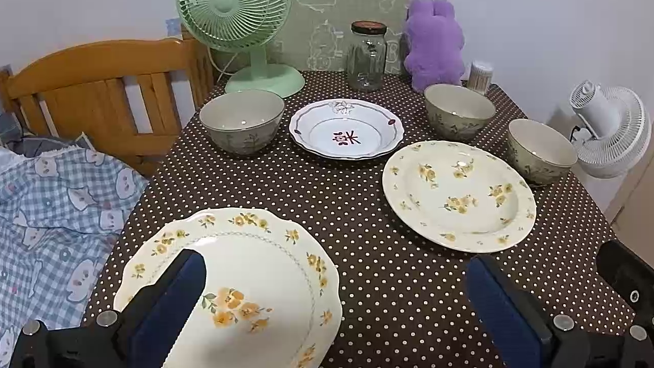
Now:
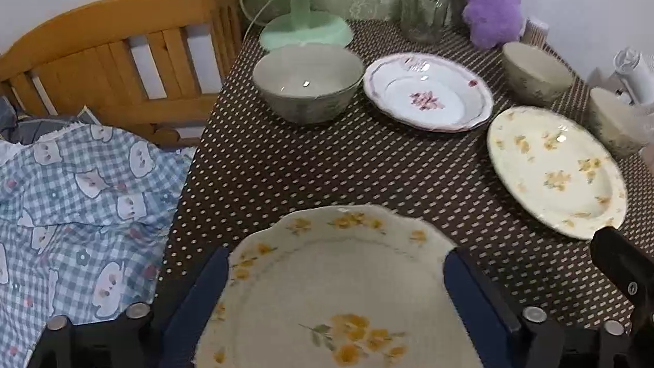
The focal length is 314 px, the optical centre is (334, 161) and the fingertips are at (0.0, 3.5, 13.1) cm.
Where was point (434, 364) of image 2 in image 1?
[287, 337]
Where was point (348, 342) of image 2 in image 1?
[225, 309]
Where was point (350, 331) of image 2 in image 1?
[229, 301]
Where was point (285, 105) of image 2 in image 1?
[219, 137]
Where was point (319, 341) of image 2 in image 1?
[206, 305]
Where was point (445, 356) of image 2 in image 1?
[297, 333]
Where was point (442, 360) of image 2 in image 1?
[294, 335]
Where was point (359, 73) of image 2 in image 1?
[279, 114]
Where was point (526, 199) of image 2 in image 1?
[404, 215]
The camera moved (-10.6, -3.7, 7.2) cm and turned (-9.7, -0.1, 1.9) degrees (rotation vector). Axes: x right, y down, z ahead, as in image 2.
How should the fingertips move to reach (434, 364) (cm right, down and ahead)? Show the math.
In image 1: (287, 337)
Lens distortion: too large to triangulate
Depth by eye: about 18.4 cm
Right of the camera: about 7.2 cm
Down from the camera: about 14.7 cm
From the fingertips = (right, down, depth) - fingertips = (7.2, 14.7, 18.4) - (0.0, 3.5, 13.1) = (7.2, 11.2, 5.3) cm
Would the fingertips close on that exact spot? no
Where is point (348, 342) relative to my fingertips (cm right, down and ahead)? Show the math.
In image 1: (225, 309)
Lens distortion: too large to triangulate
Depth by eye: about 20.2 cm
Right of the camera: about 1.0 cm
Down from the camera: about 13.2 cm
From the fingertips = (right, down, depth) - fingertips = (1.0, 13.2, 20.2) - (0.0, 3.5, 13.1) = (1.0, 9.7, 7.1) cm
Would the fingertips close on that exact spot? no
